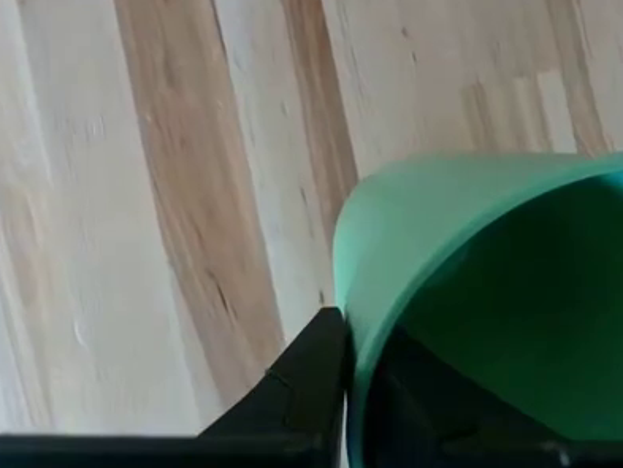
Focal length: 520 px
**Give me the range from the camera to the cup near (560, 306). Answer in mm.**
It's 145 mm away.

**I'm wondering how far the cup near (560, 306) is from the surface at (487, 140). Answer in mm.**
Roughly 88 mm.

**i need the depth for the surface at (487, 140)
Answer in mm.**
Roughly 211 mm.

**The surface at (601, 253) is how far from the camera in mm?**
About 137 mm.

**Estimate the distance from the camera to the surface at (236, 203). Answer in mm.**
220 mm or so.

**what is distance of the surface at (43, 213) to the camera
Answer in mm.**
I'd estimate 228 mm.

